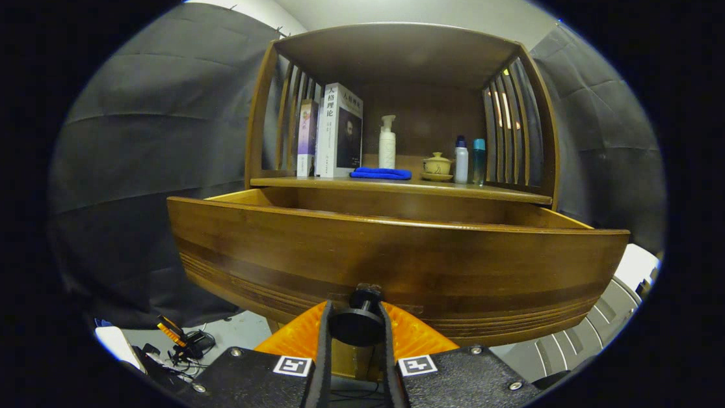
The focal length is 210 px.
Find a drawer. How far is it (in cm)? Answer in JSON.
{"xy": [496, 268], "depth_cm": 12.7}
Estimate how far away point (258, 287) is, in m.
0.19
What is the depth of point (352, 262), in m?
0.15
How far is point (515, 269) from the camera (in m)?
0.12
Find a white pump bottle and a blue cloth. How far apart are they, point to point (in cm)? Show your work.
White pump bottle: pixel (387, 136), depth ≈ 53.1 cm
Blue cloth: pixel (387, 174), depth ≈ 49.8 cm
Difference across the image ≈ 12.9 cm
Depth difference = 53.1 - 49.8 = 3.3 cm
Total distance = √(difference across the image² + depth difference²) = √(12.9² + 3.3²) = 13.3 cm
